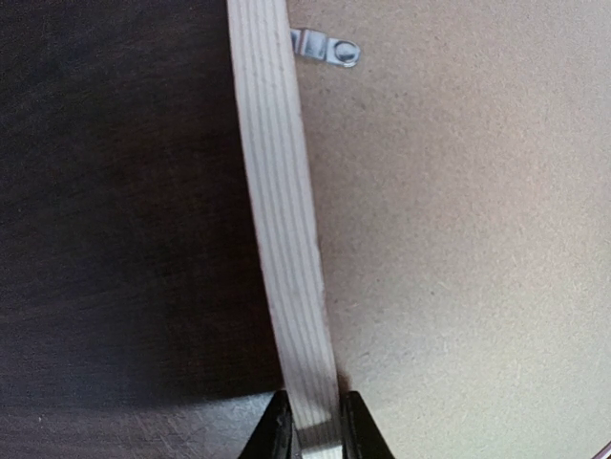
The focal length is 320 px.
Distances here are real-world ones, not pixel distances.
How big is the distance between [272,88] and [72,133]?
64 millimetres

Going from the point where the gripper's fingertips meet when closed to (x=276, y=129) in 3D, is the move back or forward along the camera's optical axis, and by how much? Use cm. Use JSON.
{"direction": "back", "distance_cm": 1.9}

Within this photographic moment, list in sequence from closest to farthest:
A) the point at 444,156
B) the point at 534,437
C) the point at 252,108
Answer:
the point at 252,108 < the point at 444,156 < the point at 534,437

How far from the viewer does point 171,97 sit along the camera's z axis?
0.264 feet

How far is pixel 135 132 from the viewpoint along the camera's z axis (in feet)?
0.263

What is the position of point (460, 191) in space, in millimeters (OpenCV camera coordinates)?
(49, -16, 98)

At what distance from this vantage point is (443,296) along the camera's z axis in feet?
0.339

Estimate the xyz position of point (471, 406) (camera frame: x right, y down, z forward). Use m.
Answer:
(0.069, 0.073, 0.116)

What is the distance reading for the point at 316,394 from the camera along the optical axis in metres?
0.085

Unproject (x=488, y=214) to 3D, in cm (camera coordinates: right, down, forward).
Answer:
(6.2, -0.9, 10.2)

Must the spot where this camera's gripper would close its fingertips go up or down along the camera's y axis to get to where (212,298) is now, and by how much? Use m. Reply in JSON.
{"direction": "up", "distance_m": 0.035}

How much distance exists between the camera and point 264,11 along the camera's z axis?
0.227 ft

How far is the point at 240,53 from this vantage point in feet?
0.233

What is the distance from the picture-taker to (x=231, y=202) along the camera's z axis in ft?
0.293

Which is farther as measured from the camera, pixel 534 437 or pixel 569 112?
pixel 534 437

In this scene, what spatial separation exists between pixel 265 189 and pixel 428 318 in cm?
7.0

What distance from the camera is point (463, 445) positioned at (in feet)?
0.395

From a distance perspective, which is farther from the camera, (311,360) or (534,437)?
(534,437)

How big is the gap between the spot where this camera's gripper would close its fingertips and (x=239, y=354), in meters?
0.030

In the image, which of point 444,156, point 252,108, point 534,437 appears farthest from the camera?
point 534,437

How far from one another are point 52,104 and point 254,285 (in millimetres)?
88

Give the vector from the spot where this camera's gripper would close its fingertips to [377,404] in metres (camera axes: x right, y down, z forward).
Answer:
(0.022, 0.008, 0.013)

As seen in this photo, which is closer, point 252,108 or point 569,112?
point 252,108

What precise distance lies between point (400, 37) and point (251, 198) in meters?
0.070

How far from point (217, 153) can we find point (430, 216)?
2.67 inches

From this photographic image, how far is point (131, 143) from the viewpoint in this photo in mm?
80

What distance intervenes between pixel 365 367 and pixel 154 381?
7.2 centimetres
